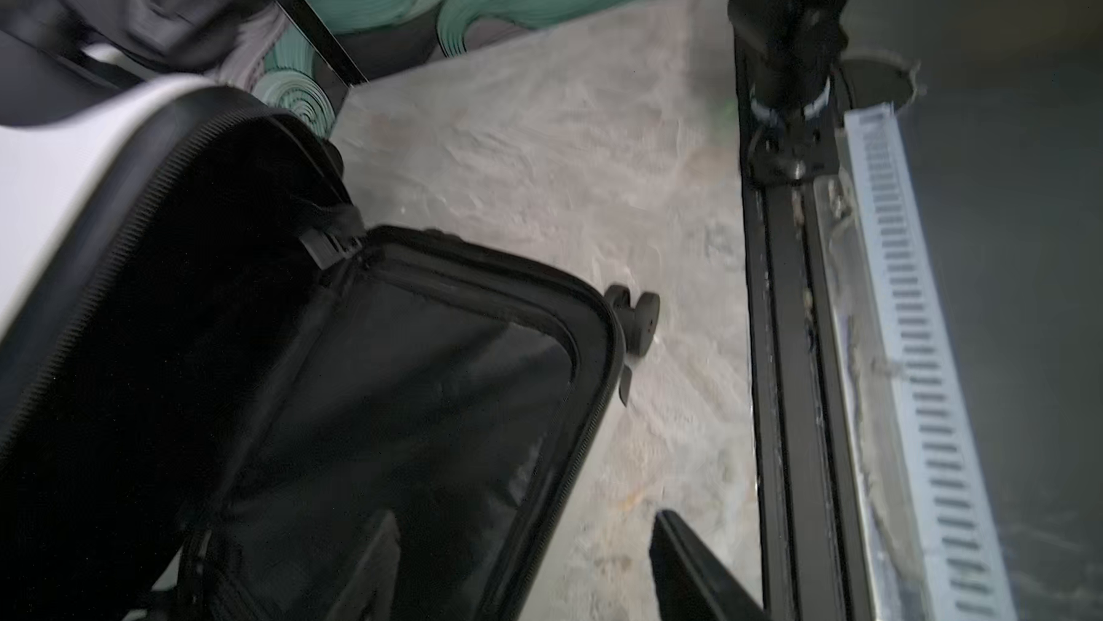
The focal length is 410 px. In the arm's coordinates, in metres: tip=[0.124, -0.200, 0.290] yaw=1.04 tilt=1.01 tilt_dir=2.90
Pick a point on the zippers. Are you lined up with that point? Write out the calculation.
Zippers: at (98, 287)
Spot straight below the gripper: (667, 513)
Offset right in the image ≈ -0.144 m
Offset up in the image ≈ 0.066 m
Image right, in the arm's axes = (cos(yaw), sin(yaw)) = (cos(1.04), sin(1.04)) = (0.506, 0.862)
Image up, in the arm's axes = (-sin(yaw), cos(yaw)) = (-0.862, 0.506)
Move = offset right × image right + offset up × image up = -0.144 × (0.506, 0.862) + 0.066 × (-0.862, 0.506) = (-0.130, -0.091) m
Goal = tip + move = (0.124, -0.200) + (-0.130, -0.091) = (-0.006, -0.291) m
Distance to move = √((-0.130)² + (-0.091)²) = 0.159 m
Lined up (within 0.02 m)? 0.159 ≥ 0.02, so no
